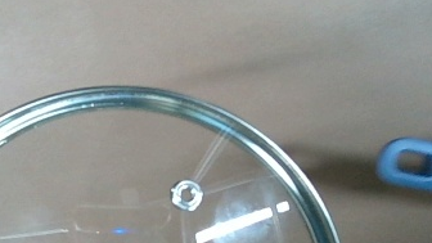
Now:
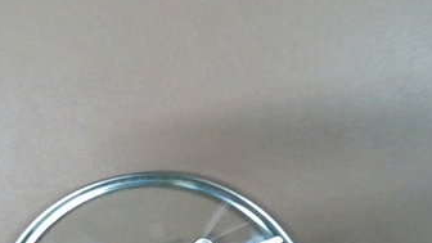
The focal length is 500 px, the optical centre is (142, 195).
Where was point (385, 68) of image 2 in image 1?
[202, 14]
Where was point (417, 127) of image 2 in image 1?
[224, 55]
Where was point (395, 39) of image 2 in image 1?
out of view
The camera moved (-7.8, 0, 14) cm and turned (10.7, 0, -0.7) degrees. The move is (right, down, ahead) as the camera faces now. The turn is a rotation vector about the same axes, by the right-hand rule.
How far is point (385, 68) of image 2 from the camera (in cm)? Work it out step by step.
In image 1: (202, 14)
Lens distortion: small
Corrected for the turn = (202, 14) rotated by (-10.7, 0, 0.7) degrees = (201, 115)
Shift in x = 201 - 385 = -184 px
Pixels from centre = 201 - 142 = 59 px
Depth = (focal length * move right - pixels from centre * move ahead) / shift = (500 * (-7.8) - 59 * 14) / (-184) = (-3900 - 826) / (-184) = -4726 / (-184) = 25.7 cm
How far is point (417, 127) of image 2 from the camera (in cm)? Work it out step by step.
In image 1: (224, 55)
Lens distortion: small
Corrected for the turn = (224, 55) rotated by (-10.7, 0, 0.7) degrees = (222, 153)
Shift in x = 222 - 417 = -195 px
Pixels from centre = 222 - 142 = 80 px
Depth = (focal length * move right - pixels from centre * move ahead) / shift = (500 * (-7.8) - 80 * 14) / (-195) = (-3900 - 1120) / (-195) = -5020 / (-195) = 25.7 cm
